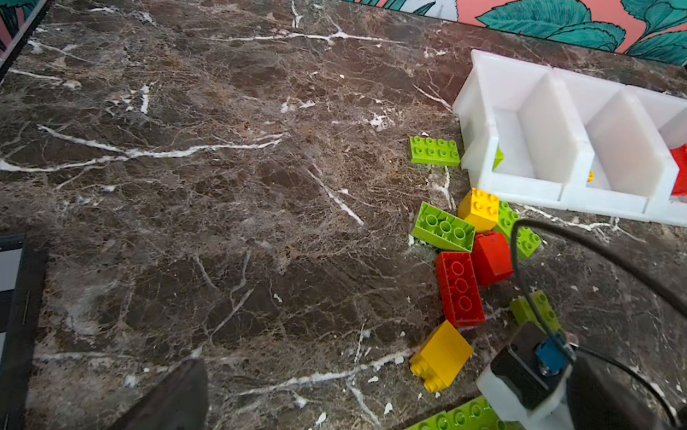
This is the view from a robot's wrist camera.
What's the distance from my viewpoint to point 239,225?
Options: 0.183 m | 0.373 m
0.373 m

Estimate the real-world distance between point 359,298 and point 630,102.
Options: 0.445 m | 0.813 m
0.445 m

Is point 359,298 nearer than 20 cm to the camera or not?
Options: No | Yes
No

